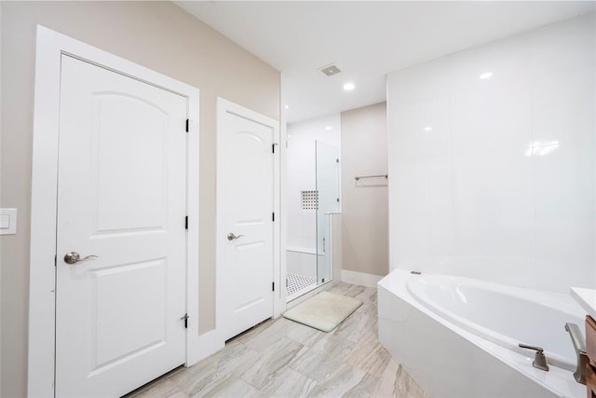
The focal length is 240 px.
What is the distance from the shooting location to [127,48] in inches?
58.6

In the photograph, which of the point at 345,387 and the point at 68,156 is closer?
the point at 68,156

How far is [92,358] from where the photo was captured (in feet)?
4.38

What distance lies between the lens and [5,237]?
3.61ft

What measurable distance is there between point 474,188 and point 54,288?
9.98 feet

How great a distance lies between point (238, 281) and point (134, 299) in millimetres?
810

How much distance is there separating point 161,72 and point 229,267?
5.11 feet

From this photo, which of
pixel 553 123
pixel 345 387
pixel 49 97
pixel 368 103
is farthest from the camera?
pixel 368 103

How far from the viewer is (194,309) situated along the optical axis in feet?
5.86

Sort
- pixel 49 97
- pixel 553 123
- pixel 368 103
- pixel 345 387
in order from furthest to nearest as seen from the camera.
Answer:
pixel 368 103, pixel 553 123, pixel 345 387, pixel 49 97

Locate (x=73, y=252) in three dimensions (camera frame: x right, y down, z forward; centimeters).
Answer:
(-120, 28, 128)

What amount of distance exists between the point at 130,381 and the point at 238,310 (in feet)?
2.74

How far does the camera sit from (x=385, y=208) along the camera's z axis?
3.34m

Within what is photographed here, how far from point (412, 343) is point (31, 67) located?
8.90 ft

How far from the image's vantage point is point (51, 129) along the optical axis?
3.97 feet

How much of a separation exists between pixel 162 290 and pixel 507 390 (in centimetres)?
197

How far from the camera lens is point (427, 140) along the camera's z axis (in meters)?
2.39

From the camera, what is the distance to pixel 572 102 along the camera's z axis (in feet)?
6.00

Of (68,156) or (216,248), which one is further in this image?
(216,248)

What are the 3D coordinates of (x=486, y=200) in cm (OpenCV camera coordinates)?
(167, 2, 212)

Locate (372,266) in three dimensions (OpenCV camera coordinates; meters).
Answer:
(1.07, 0.96, 3.41)

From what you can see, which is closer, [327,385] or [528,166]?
[327,385]

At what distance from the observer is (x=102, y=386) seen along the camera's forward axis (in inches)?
53.7
